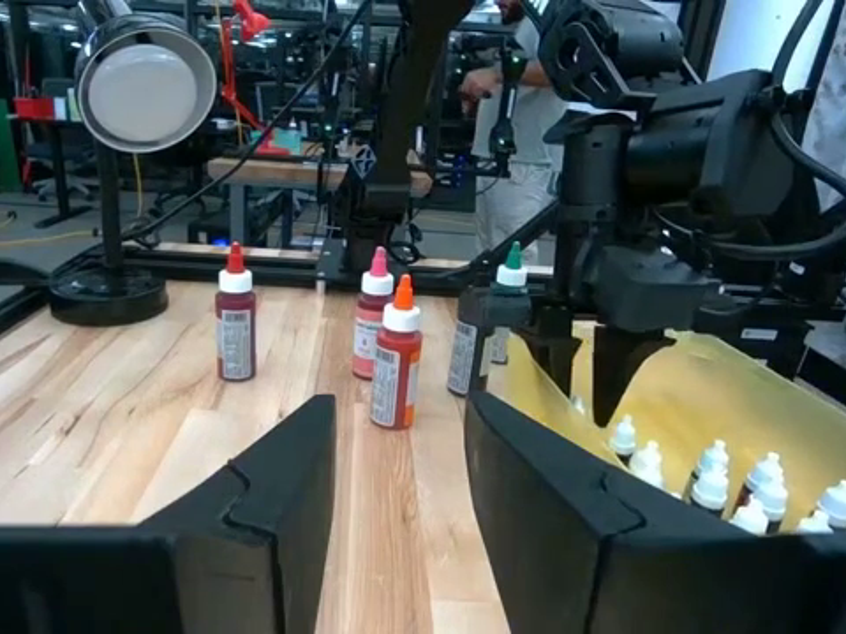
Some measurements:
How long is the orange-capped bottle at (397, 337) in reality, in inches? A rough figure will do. 5
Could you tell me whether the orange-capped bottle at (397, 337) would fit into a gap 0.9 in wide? nope
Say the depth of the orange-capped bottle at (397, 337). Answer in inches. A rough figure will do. 17
